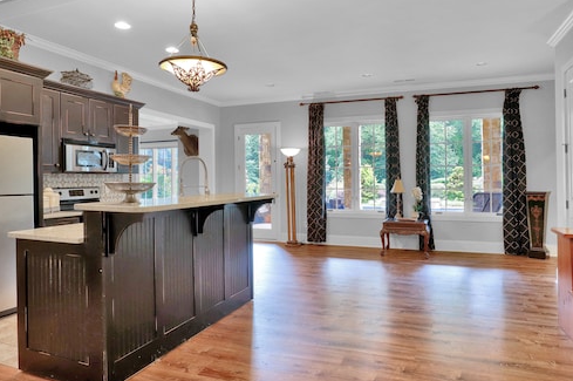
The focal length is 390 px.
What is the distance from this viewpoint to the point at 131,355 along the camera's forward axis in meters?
2.40

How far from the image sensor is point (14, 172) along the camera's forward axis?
11.3 feet

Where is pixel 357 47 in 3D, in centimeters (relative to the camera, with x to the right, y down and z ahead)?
(85, -169, 463)

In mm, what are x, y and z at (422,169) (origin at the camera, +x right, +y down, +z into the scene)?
(2217, -343, 6380)

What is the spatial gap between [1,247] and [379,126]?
5.52 meters

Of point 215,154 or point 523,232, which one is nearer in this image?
point 523,232

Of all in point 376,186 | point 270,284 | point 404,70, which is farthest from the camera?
point 376,186

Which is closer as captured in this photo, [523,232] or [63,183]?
[63,183]

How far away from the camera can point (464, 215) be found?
247 inches

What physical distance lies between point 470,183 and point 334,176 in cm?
225

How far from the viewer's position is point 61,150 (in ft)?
14.4

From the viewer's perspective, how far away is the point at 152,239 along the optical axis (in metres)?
2.59

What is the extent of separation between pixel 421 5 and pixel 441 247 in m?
4.12

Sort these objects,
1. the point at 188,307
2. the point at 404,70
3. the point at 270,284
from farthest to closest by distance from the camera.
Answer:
the point at 404,70 → the point at 270,284 → the point at 188,307

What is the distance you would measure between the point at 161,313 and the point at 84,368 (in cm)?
54

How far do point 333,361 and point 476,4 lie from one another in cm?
325

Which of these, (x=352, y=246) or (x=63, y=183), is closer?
(x=63, y=183)

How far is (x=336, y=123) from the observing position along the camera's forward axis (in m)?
7.06

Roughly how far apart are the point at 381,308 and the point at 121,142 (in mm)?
3834

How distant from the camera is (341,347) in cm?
276

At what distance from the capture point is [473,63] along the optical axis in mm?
5278

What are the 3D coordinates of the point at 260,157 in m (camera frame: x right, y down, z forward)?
(-0.49, -0.63, 7.63)

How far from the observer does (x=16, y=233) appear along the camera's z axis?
241 centimetres
